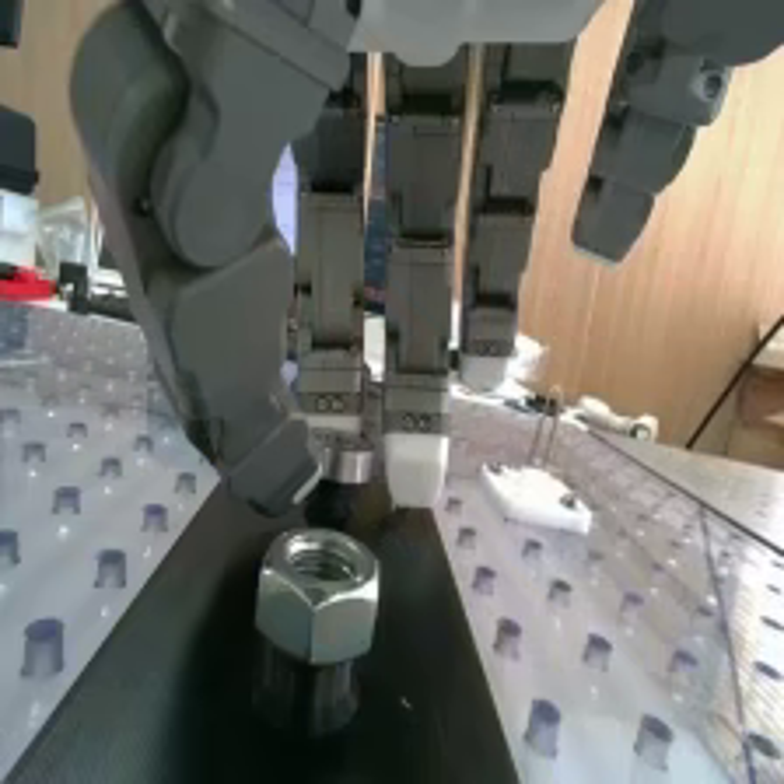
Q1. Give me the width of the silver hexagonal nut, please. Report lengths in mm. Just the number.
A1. 18

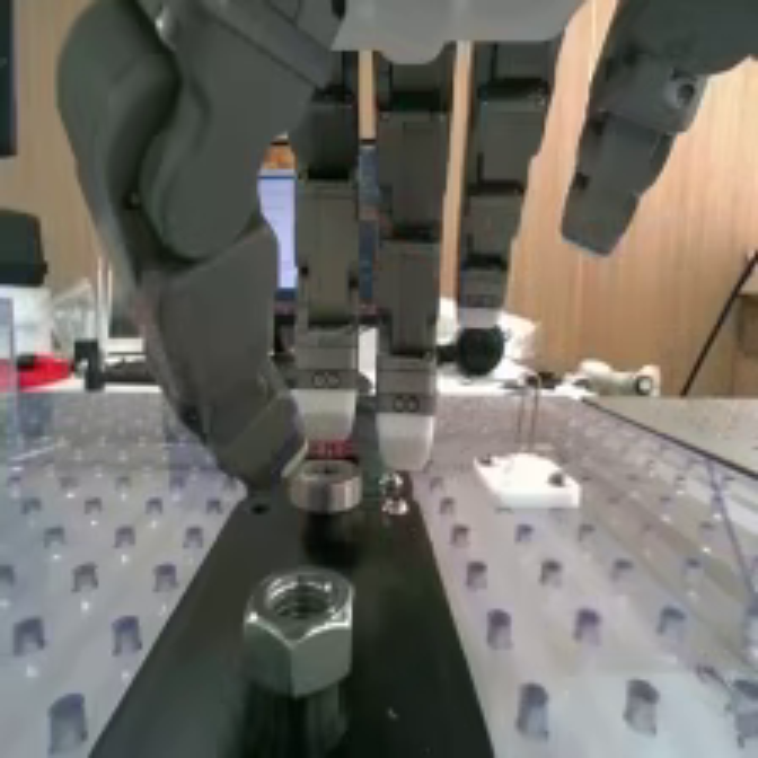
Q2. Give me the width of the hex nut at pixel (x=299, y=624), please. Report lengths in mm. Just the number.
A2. 17

